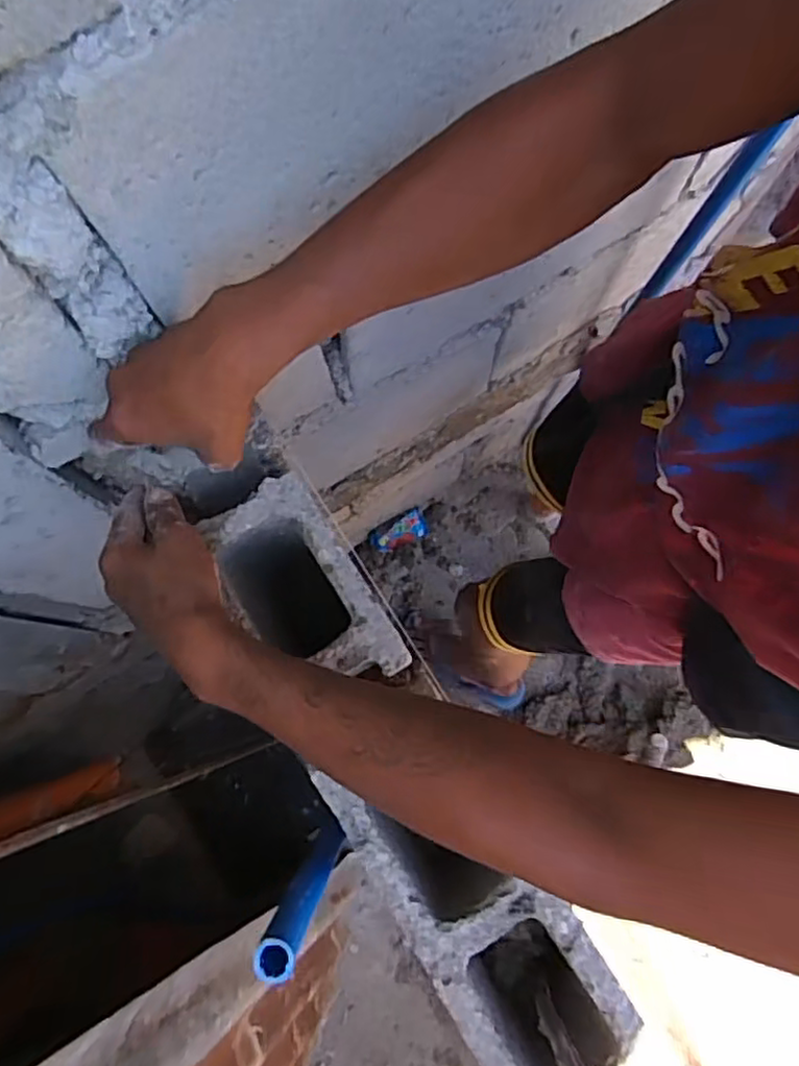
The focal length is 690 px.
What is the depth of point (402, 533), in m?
1.302
